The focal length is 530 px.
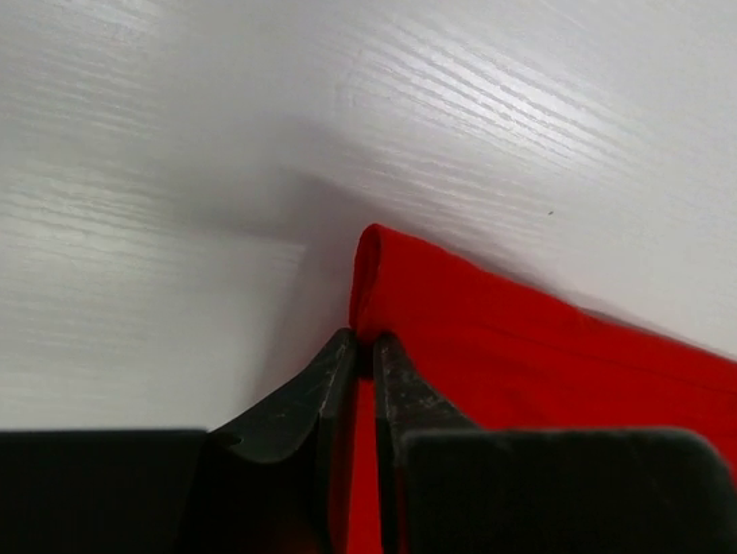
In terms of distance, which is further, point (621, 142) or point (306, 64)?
point (621, 142)

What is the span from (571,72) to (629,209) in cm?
6.2

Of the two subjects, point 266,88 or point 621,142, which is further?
point 621,142

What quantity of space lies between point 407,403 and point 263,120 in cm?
9.9

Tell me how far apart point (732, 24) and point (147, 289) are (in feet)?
0.700

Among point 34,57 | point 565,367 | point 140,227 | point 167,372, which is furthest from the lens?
point 565,367

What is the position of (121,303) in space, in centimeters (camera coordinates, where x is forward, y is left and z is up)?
(16.9, 7.8, -0.9)

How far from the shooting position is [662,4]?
164 millimetres

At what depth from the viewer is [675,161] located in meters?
0.194

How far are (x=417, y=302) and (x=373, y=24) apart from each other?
84 mm

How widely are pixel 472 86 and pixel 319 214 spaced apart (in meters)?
0.062

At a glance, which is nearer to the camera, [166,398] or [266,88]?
[266,88]

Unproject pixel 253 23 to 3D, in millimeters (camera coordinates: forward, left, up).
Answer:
(141, 30, 67)

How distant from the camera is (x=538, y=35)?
160 millimetres

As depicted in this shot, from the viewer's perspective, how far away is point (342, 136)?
161mm

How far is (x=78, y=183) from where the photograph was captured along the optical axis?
0.149 metres

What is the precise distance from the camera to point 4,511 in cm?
3.2

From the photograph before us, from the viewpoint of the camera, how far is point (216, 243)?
6.56 inches

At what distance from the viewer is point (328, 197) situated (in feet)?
0.553

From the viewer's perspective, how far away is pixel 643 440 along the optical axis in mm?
33

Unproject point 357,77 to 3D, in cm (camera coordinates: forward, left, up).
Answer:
(15.3, 0.3, 5.8)

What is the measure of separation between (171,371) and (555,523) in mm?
175

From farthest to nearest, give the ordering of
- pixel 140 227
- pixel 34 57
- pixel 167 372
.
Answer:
pixel 167 372, pixel 140 227, pixel 34 57
